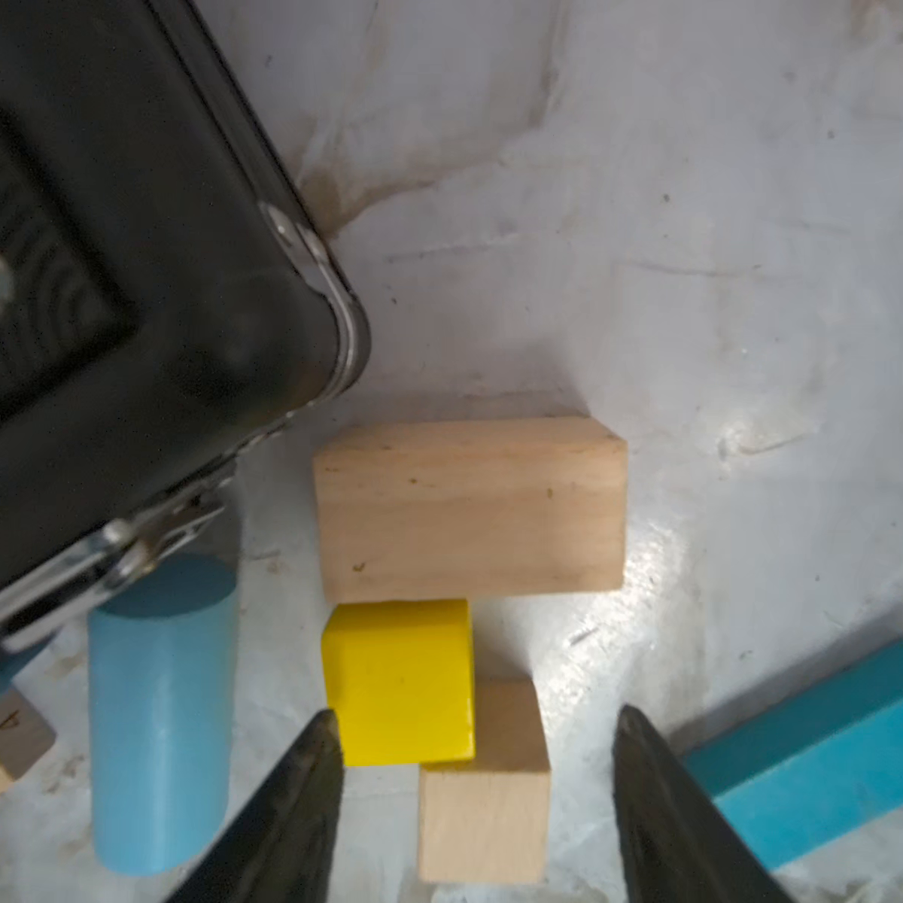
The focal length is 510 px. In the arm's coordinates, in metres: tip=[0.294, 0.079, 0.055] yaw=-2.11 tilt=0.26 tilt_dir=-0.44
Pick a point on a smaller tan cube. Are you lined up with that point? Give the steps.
Smaller tan cube: at (483, 790)
Going straight down, the gripper lands at: (483, 694)
Error right in the picture ≈ 0.000 m
Error up in the picture ≈ -0.022 m
Picture right, in the arm's axes = (cos(yaw), sin(yaw)) = (cos(-2.11), sin(-2.11)) = (-0.513, -0.858)
Picture up, in the arm's axes = (-sin(yaw), cos(yaw)) = (0.858, -0.513)
Move = error right * picture right + error up * picture up = 0.000 * (-0.513, -0.858) + (-0.022) * (0.858, -0.513) = (-0.019, 0.011) m
Goal = tip + move = (0.294, 0.079) + (-0.019, 0.011) = (0.275, 0.090) m
Length of the move = sqrt((-0.019)^2 + 0.011^2) = 0.022 m
Lined up (within 0.02 m)? 0.022 >= 0.02, so no
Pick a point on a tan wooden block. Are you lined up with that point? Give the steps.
Tan wooden block: at (470, 508)
Going straight down, the gripper lands at: (483, 694)
Error right in the picture ≈ -0.003 m
Error up in the picture ≈ 0.038 m
Picture right, in the arm's axes = (cos(yaw), sin(yaw)) = (cos(-2.11), sin(-2.11)) = (-0.513, -0.858)
Picture up, in the arm's axes = (-sin(yaw), cos(yaw)) = (0.858, -0.513)
Move = error right * picture right + error up * picture up = -0.003 * (-0.513, -0.858) + 0.038 * (0.858, -0.513) = (0.034, -0.017) m
Goal = tip + move = (0.294, 0.079) + (0.034, -0.017) = (0.328, 0.062) m
Length of the move = sqrt(0.034^2 + (-0.017)^2) = 0.038 m
Lined up (within 0.02 m)? 0.038 >= 0.02, so no
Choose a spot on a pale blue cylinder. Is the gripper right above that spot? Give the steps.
Pale blue cylinder: at (162, 704)
Going straight down, the gripper lands at: (483, 694)
Error right in the picture ≈ -0.070 m
Error up in the picture ≈ -0.004 m
Picture right, in the arm's axes = (cos(yaw), sin(yaw)) = (cos(-2.11), sin(-2.11)) = (-0.513, -0.858)
Picture up, in the arm's axes = (-sin(yaw), cos(yaw)) = (0.858, -0.513)
Move = error right * picture right + error up * picture up = -0.070 * (-0.513, -0.858) + (-0.004) * (0.858, -0.513) = (0.032, 0.062) m
Goal = tip + move = (0.294, 0.079) + (0.032, 0.062) = (0.326, 0.141) m
Length of the move = sqrt(0.032^2 + 0.062^2) = 0.070 m
Lined up (within 0.02 m)? 0.070 >= 0.02, so no
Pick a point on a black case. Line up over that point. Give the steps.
Black case: at (1, 314)
Going straight down, the gripper lands at: (483, 694)
Error right in the picture ≈ -0.054 m
Error up in the picture ≈ 0.070 m
Picture right, in the arm's axes = (cos(yaw), sin(yaw)) = (cos(-2.11), sin(-2.11)) = (-0.513, -0.858)
Picture up, in the arm's axes = (-sin(yaw), cos(yaw)) = (0.858, -0.513)
Move = error right * picture right + error up * picture up = -0.054 * (-0.513, -0.858) + 0.070 * (0.858, -0.513) = (0.088, 0.010) m
Goal = tip + move = (0.294, 0.079) + (0.088, 0.010) = (0.382, 0.089) m
Length of the move = sqrt(0.088^2 + 0.010^2) = 0.089 m
Lined up before the move (within 0.02 m)? 0.089 >= 0.02, so no
